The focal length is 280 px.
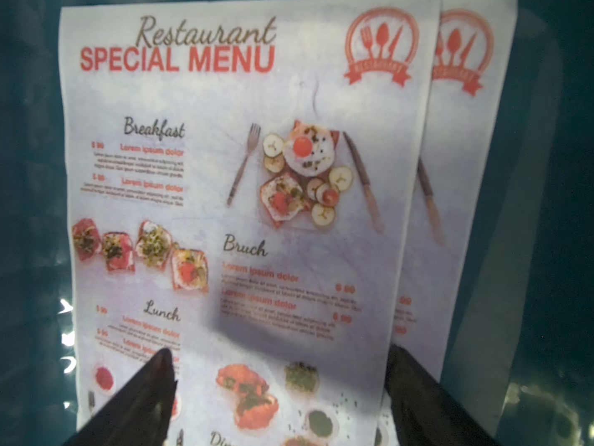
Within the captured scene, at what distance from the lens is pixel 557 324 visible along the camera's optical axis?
0.09 meters

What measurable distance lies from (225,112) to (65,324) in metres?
0.12

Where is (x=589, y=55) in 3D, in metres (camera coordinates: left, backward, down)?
(-0.076, -0.076, -0.041)

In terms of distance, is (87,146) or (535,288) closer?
(535,288)

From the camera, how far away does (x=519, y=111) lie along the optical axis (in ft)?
0.27

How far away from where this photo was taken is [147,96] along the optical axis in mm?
101

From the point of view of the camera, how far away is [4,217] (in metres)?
0.10

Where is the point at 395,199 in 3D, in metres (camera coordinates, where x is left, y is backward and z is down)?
(-0.030, -0.090, -0.007)

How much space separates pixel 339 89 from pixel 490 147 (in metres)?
0.05

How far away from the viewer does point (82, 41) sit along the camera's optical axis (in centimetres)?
10.2

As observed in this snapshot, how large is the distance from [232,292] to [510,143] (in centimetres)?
9.9

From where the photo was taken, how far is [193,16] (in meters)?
0.09

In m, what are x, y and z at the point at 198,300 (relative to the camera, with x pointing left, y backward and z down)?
(0.039, -0.110, 0.028)

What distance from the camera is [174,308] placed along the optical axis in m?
0.11

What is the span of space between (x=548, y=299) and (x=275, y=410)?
96mm

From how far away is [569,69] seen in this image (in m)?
0.08

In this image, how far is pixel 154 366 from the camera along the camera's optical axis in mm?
82

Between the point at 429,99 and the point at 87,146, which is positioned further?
the point at 87,146

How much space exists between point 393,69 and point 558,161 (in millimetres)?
51

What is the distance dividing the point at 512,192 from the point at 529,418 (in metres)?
0.07

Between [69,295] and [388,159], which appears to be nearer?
[388,159]
